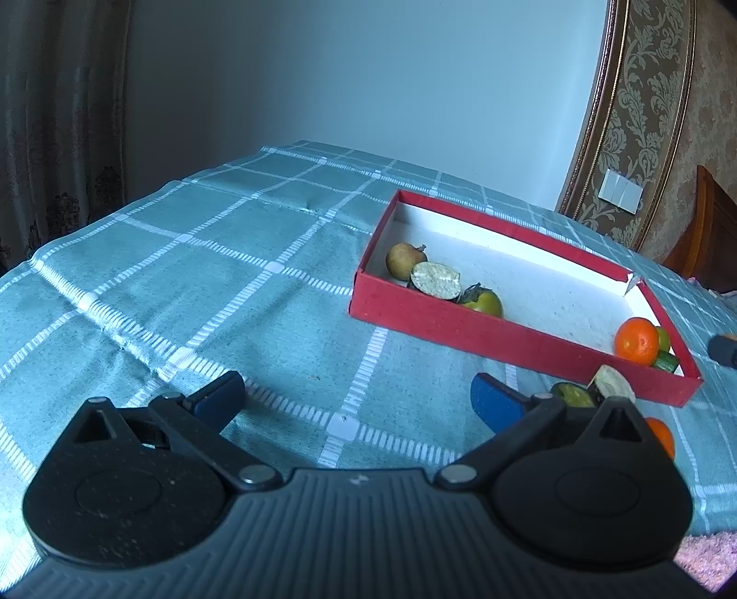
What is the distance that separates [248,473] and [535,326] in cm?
25.0

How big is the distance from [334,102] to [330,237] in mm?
601

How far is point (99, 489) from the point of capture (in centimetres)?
4.3

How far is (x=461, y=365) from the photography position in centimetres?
20.2

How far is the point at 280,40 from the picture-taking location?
0.651m

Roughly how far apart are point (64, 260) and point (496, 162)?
2.992 ft

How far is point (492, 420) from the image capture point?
0.123m

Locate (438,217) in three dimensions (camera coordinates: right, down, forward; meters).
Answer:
(0.086, -0.080, 0.355)

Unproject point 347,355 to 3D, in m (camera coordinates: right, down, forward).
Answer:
(-0.006, 0.036, 0.192)

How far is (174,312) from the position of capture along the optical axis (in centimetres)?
18.8

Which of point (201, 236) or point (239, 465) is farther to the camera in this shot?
point (201, 236)

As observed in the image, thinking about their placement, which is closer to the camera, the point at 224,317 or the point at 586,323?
the point at 224,317

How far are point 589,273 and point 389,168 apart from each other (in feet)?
1.262

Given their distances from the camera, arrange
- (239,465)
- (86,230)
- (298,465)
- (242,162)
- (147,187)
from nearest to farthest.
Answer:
(239,465) < (298,465) < (86,230) < (242,162) < (147,187)

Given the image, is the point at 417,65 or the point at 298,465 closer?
the point at 298,465

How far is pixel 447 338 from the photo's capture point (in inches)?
8.20

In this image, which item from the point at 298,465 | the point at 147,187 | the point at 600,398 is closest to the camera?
the point at 298,465

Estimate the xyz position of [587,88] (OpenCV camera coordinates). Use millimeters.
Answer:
(594, -525, 620)

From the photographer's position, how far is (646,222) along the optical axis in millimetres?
792

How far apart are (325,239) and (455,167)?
0.652 meters

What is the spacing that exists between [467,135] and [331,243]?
668 mm

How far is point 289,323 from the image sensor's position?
205mm

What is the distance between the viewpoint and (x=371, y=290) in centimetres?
20.4
